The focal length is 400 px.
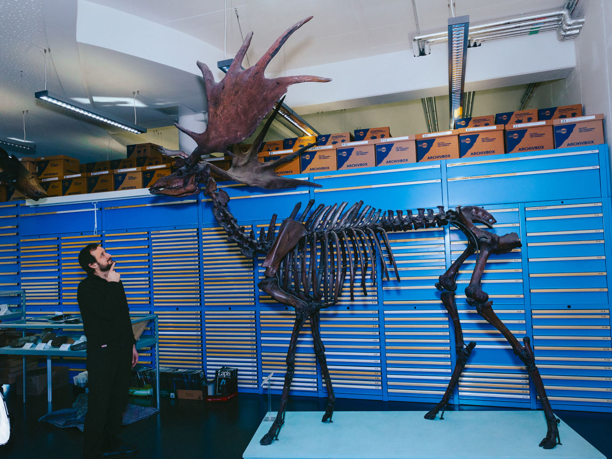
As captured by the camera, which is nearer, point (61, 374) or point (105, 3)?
point (105, 3)

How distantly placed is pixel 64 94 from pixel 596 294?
6654 millimetres

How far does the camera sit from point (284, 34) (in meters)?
3.09

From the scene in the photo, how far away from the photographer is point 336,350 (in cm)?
463

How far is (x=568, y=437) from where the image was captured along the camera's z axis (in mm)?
3230

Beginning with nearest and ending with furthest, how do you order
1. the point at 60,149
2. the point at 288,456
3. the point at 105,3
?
the point at 288,456 < the point at 105,3 < the point at 60,149

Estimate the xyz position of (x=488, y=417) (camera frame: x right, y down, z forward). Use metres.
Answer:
(1.68, 1.73, 3.68)

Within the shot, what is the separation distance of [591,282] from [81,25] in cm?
574

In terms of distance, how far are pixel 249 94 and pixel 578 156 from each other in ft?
10.8

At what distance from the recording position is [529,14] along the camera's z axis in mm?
4520

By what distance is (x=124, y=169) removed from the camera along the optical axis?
5699mm

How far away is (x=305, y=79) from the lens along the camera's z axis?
3111mm

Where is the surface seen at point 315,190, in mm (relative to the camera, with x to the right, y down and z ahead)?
(109, -465, 4770)

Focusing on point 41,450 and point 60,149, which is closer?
point 41,450

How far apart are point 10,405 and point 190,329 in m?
2.20

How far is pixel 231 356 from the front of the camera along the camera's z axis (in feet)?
16.3

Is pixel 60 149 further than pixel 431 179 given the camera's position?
Yes

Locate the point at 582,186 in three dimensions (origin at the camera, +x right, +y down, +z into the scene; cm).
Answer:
(277, -43, 402)

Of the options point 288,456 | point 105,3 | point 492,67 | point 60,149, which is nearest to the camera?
point 288,456

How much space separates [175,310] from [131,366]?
1733 mm

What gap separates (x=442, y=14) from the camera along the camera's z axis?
4484mm

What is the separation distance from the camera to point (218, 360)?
503cm

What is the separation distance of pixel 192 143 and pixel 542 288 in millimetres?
4841
